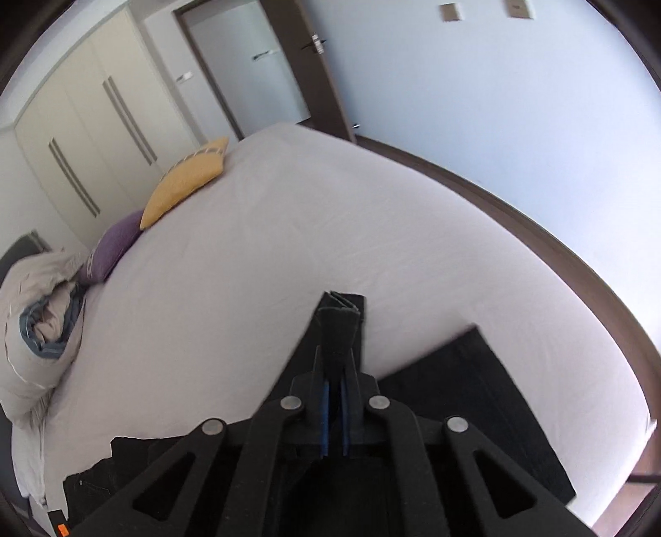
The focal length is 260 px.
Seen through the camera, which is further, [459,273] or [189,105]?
[189,105]

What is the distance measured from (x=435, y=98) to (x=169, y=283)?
4.685ft

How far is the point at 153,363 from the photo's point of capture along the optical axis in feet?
1.016

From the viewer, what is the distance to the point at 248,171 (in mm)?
702

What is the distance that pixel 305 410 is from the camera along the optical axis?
0.073 m

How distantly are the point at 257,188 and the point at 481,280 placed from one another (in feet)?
1.695

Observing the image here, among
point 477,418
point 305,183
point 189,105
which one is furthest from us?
point 189,105

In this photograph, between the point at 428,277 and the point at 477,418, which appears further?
the point at 428,277

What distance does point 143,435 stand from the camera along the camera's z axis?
22.2 centimetres

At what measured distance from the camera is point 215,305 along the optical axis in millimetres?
340

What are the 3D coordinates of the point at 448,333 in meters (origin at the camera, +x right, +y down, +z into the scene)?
(0.101, 0.054, 0.196)

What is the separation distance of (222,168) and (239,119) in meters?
2.827

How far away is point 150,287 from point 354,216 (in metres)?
0.472

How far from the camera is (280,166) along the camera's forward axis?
2.016 ft

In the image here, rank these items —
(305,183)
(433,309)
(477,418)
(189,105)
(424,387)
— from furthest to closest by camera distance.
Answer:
(189,105), (305,183), (433,309), (424,387), (477,418)

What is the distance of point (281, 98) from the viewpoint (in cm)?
310.5

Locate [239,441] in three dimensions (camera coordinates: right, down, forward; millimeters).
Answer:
(-27, 50, 59)

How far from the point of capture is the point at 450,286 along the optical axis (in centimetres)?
22.4

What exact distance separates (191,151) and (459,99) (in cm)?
216.5

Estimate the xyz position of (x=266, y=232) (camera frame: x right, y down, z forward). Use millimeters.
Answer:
(-106, -61, 413)

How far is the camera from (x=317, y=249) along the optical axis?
33.0cm

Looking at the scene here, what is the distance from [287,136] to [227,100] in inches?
118.18
